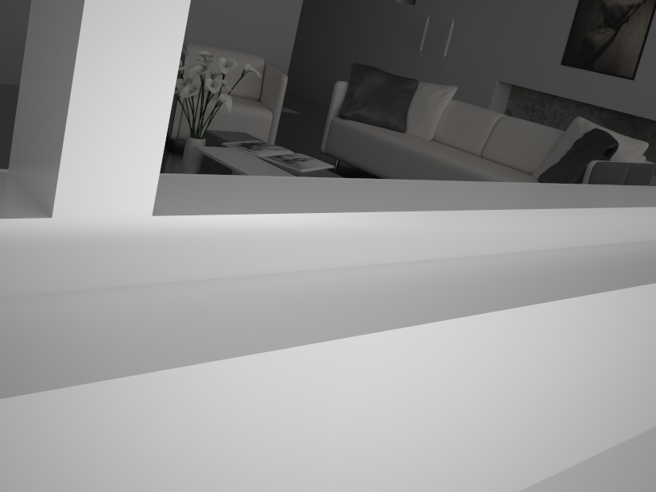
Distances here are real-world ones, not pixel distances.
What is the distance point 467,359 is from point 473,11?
21.5 ft

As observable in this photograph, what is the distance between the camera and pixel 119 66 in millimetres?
493

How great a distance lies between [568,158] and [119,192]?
429 cm

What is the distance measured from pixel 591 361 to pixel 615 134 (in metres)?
2.93

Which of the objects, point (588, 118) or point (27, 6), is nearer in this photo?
point (27, 6)

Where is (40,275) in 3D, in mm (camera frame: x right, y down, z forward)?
(-212, 21, 520)

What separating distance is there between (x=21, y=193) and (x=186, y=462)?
0.72 m

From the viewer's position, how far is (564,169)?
4.34 meters

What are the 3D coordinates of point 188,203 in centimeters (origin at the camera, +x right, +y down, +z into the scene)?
(-12, -4, 61)

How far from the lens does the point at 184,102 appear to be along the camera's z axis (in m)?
4.81

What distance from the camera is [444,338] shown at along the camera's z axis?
58.7 inches

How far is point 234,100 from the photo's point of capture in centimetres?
511

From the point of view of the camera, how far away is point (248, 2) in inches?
272

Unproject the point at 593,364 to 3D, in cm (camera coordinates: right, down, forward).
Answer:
(74, 33, 203)

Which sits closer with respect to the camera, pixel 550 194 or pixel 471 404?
pixel 550 194

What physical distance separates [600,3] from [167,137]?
4161 mm

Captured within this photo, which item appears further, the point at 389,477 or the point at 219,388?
the point at 389,477

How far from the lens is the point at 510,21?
277 inches

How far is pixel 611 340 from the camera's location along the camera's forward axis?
2049mm

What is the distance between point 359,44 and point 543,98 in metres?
2.61

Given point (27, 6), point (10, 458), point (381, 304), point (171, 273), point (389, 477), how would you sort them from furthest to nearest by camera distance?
point (27, 6), point (389, 477), point (10, 458), point (381, 304), point (171, 273)

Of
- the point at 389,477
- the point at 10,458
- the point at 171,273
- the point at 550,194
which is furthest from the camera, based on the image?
the point at 389,477

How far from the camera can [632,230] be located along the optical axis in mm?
1139
